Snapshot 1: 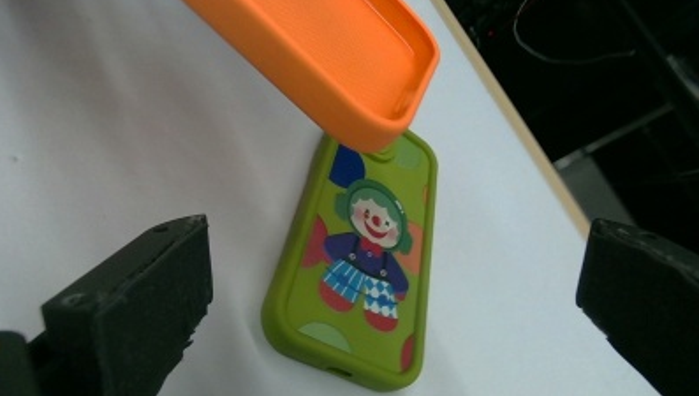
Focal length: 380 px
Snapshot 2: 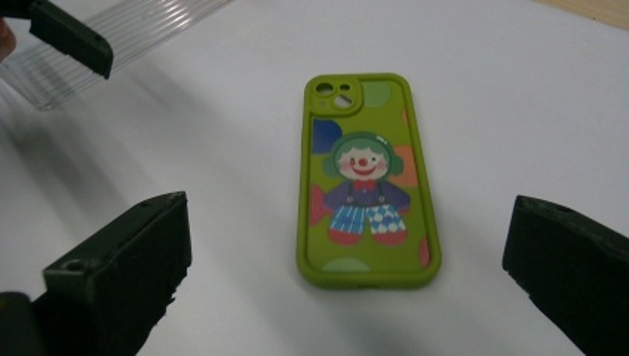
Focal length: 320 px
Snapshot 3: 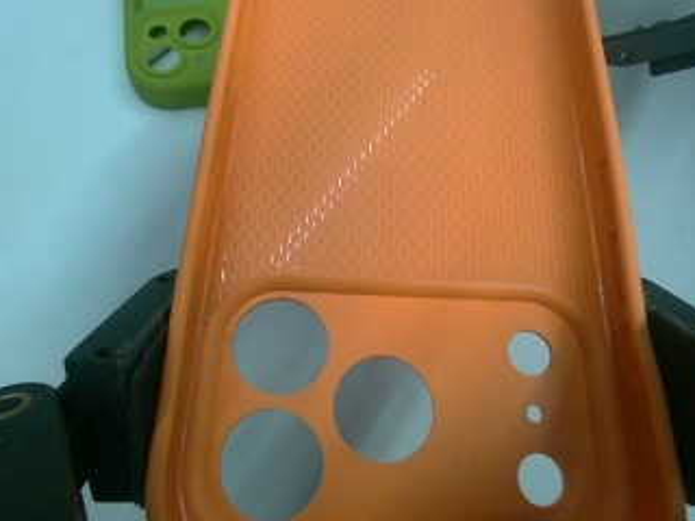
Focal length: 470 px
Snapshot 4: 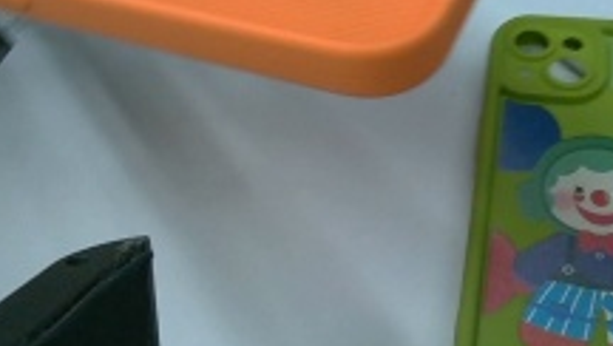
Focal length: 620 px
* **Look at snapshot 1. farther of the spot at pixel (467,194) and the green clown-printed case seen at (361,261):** The spot at pixel (467,194).
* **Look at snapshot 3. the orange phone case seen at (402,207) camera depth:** 0.083 meters.
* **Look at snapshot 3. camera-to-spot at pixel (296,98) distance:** 0.091 meters.
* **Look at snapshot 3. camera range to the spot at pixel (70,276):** 0.169 meters.
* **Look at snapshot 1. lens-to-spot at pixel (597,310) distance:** 0.083 meters.
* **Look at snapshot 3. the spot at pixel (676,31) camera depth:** 0.131 meters.
